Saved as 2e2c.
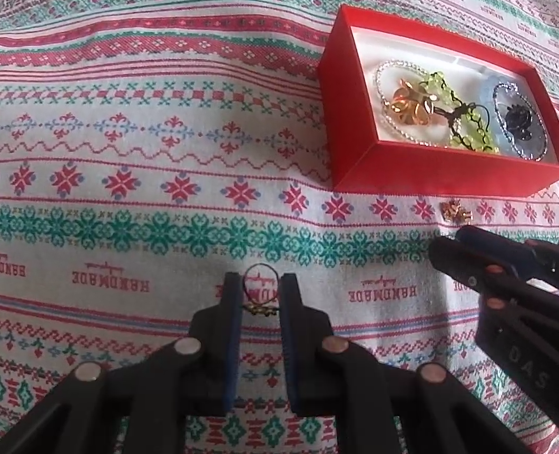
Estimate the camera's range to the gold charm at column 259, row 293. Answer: Looks like 5.7 inches.
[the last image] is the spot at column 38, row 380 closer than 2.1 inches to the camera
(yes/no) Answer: No
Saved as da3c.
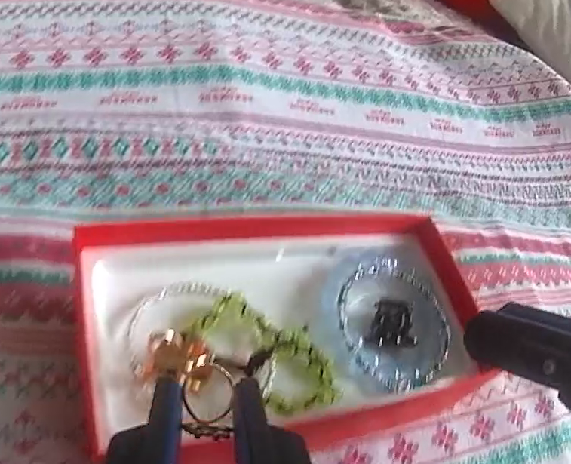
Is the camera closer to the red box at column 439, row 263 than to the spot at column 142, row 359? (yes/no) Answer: No
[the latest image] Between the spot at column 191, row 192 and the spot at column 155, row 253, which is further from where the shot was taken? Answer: Probably the spot at column 191, row 192.
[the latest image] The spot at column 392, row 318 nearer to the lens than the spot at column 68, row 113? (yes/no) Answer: Yes
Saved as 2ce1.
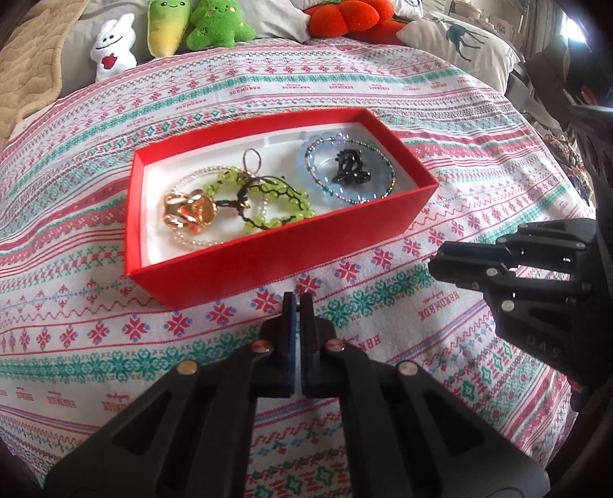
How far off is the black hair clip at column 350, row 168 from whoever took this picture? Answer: I'd estimate 5.5 inches.
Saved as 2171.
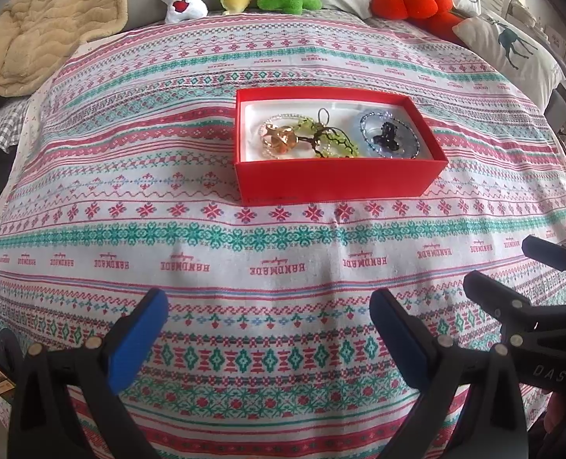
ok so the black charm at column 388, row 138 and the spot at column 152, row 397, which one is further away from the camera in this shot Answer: The black charm at column 388, row 138 is deeper.
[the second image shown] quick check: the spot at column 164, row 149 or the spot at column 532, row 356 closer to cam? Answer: The spot at column 532, row 356, by the look of it.
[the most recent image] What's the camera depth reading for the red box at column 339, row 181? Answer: Estimated at 7.2 inches.
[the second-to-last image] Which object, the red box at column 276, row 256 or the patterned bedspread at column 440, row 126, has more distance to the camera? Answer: the patterned bedspread
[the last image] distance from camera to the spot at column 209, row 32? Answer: 11.9 inches, roughly.
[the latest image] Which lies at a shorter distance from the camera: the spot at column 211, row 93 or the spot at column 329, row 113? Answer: The spot at column 329, row 113 is closest.
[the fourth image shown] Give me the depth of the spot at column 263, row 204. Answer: Roughly 8.0 inches.
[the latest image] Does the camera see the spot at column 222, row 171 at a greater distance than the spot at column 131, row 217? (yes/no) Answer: Yes
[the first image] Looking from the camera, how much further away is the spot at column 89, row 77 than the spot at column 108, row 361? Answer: Close to 1.1 inches.
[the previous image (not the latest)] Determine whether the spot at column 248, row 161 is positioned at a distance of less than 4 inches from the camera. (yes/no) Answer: No
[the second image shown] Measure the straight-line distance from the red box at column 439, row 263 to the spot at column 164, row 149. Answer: Close to 6.6 inches.
